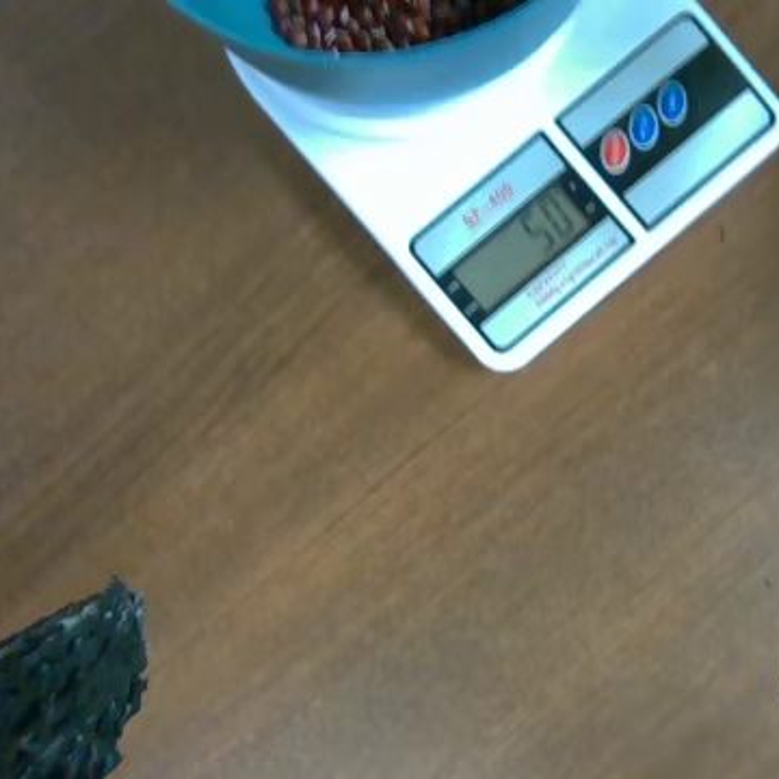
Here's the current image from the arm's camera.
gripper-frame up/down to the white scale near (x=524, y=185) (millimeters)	25 up
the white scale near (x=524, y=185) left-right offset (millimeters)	17 right
